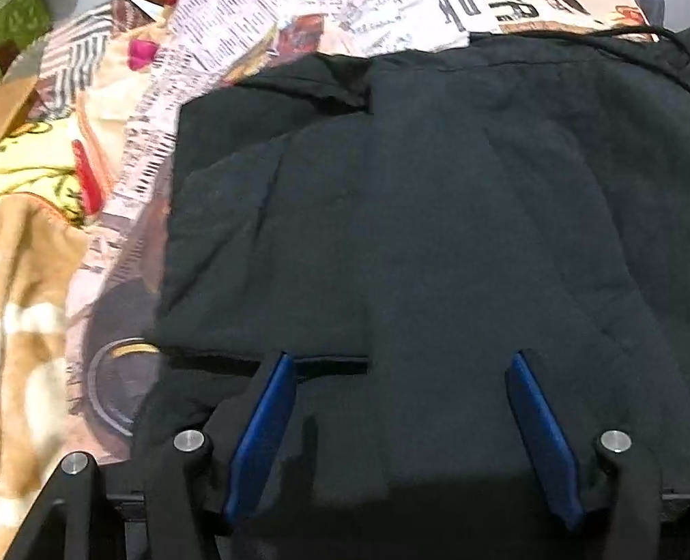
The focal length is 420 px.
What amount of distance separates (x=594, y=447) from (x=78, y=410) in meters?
0.281

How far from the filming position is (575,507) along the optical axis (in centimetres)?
5.8

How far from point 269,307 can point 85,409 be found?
0.520ft

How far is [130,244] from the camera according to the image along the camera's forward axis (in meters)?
0.276

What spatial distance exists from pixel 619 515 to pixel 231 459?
0.072 metres

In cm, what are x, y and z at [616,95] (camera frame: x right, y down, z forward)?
(15.3, -10.6, 18.5)

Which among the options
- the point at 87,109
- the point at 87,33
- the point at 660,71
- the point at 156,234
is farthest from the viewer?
the point at 87,33

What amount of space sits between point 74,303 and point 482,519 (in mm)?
280

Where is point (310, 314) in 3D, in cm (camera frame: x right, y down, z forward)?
(-1.6, 1.5, 18.5)

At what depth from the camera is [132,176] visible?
12.74 inches

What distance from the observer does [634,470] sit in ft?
0.187

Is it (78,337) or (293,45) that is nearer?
(78,337)

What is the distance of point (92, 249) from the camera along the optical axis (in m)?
0.279

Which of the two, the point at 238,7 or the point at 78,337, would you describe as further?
the point at 238,7

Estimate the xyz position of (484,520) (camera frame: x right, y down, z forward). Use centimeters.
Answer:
(3.5, 6.6, 9.5)

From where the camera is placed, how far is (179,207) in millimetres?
255

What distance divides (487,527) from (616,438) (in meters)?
0.048

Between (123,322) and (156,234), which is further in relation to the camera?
(156,234)

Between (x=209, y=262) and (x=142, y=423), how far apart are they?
0.092 metres

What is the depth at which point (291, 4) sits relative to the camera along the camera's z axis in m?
0.390

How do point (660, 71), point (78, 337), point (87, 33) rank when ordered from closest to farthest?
point (660, 71), point (78, 337), point (87, 33)

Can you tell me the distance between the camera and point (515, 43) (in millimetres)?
235

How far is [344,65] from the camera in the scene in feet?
0.841
